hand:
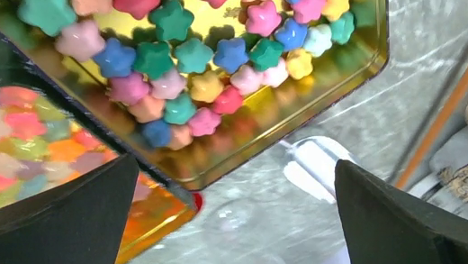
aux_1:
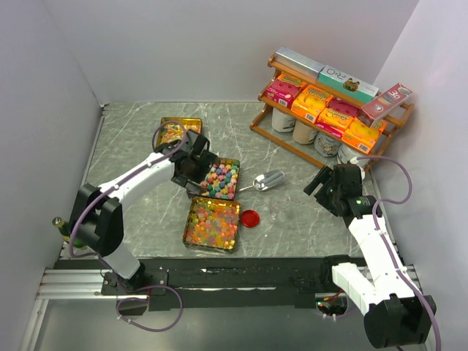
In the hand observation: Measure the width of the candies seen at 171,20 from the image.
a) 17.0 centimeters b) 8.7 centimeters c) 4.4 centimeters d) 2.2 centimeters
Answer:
d) 2.2 centimeters
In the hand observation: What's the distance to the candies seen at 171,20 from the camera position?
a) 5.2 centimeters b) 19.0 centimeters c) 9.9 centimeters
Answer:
b) 19.0 centimeters
